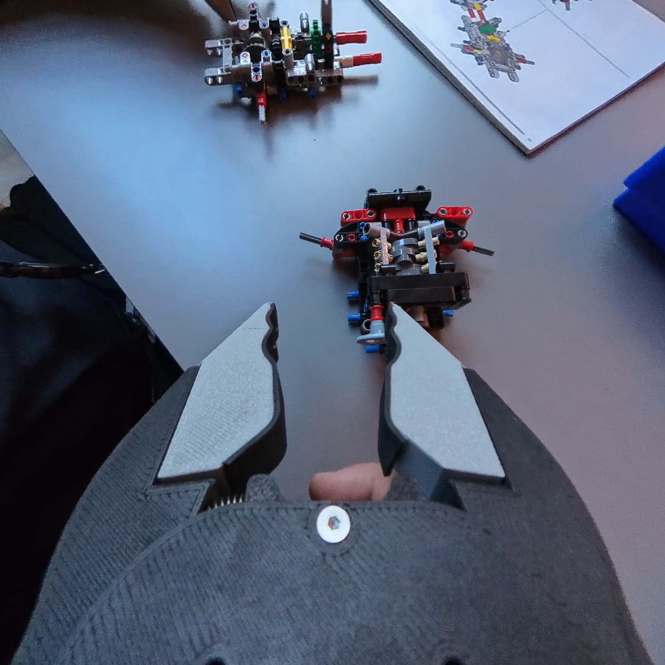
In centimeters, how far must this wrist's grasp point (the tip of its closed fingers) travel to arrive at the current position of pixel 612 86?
32.1

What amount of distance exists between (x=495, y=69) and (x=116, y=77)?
32.4 cm

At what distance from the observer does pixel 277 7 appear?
0.847ft

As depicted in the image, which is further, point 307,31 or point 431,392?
point 307,31

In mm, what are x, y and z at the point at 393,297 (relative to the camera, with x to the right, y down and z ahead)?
(35, -20, 159)

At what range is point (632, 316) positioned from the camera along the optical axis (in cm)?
19.7

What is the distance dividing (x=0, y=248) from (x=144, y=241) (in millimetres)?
127

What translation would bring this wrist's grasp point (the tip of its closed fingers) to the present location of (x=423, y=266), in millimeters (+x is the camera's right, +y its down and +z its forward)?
(57, -27, 21)

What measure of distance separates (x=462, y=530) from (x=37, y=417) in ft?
0.805

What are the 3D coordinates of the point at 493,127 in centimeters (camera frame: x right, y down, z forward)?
(13.4, -17.1, 23.3)

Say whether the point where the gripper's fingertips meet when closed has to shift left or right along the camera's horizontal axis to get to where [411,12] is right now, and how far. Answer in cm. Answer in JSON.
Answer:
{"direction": "right", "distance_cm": 7.2}

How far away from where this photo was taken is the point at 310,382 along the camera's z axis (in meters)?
0.184

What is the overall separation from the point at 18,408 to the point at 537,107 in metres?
0.434

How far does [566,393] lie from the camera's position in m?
0.185

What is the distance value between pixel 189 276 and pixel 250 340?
0.126m

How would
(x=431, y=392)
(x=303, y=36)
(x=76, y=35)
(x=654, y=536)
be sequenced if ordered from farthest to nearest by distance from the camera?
(x=76, y=35)
(x=303, y=36)
(x=654, y=536)
(x=431, y=392)

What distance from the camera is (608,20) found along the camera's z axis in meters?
0.254

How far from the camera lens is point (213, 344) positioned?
7.43 inches

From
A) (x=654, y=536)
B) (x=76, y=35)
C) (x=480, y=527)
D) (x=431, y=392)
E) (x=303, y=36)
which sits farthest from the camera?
(x=76, y=35)

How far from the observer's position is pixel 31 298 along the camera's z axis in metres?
0.194

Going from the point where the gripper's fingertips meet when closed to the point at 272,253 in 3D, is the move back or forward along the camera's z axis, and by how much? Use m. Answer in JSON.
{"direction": "forward", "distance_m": 0.052}

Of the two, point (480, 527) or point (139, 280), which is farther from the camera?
point (139, 280)

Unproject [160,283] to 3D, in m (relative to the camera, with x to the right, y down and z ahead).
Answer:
(-0.122, -0.035, 0.198)

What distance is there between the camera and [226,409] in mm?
77

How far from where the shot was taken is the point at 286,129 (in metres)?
0.229

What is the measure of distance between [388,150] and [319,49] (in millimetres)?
94
